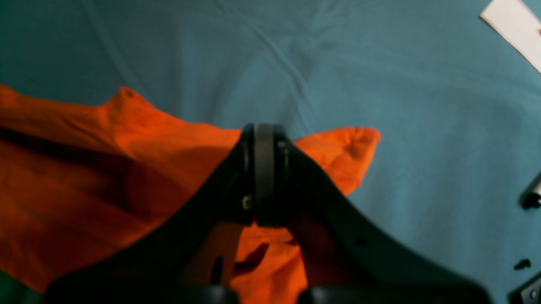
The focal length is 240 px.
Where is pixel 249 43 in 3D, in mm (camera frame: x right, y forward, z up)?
(-24, 271, 124)

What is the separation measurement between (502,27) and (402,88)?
0.468 feet

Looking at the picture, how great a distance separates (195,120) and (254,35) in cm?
12.1

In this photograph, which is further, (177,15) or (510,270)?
(177,15)

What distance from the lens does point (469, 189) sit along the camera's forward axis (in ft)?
0.76

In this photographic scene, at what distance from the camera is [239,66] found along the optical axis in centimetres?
26.5

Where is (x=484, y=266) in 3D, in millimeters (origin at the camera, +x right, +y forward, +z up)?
(198, 216, -105)

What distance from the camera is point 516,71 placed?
256 millimetres

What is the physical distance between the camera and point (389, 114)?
24.8cm

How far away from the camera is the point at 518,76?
0.26 m

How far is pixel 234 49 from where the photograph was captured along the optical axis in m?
0.27

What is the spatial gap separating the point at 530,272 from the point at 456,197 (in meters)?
0.09

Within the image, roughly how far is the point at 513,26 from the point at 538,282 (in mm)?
269

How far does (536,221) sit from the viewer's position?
22.4 cm

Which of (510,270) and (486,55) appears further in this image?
(486,55)

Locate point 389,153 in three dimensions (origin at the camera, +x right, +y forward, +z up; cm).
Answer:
(12.0, 23.9, -0.2)

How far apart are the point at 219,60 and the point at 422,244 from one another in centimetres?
27.9

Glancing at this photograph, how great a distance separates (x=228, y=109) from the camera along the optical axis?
0.831 feet

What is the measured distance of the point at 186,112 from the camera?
0.830ft

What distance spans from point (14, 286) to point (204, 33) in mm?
315
